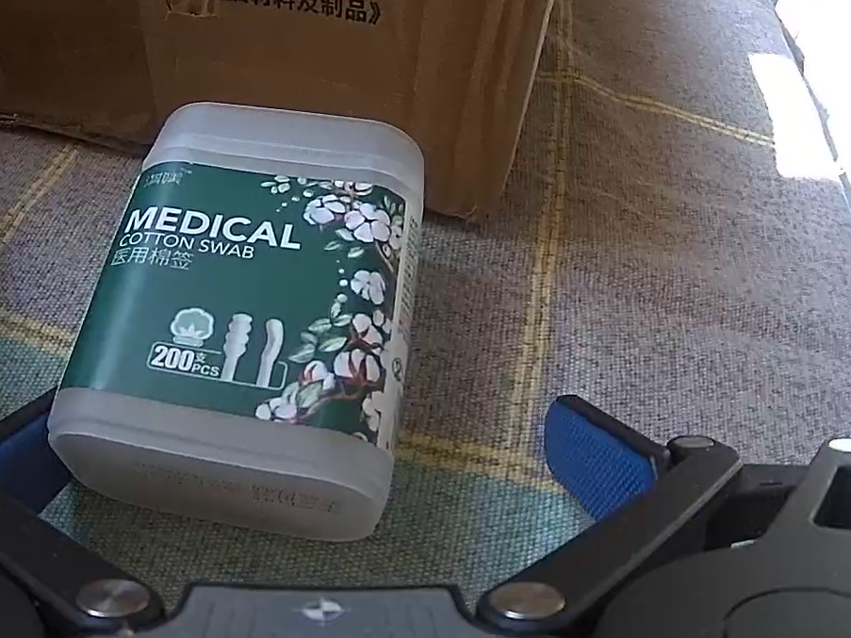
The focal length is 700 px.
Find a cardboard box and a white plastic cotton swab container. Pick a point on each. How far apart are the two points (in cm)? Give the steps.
Cardboard box: pixel (74, 22), depth ≈ 17.7 cm
White plastic cotton swab container: pixel (232, 384), depth ≈ 11.5 cm
Offset across the image ≈ 9.8 cm
Depth offset = 17.7 − 11.5 = 6.2 cm
Straight-line distance = √(offset across the image² + depth offset²) = √(9.8² + 6.2²) = 11.6 cm
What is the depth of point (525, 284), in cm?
18.4
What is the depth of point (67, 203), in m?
0.198
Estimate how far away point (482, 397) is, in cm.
16.0
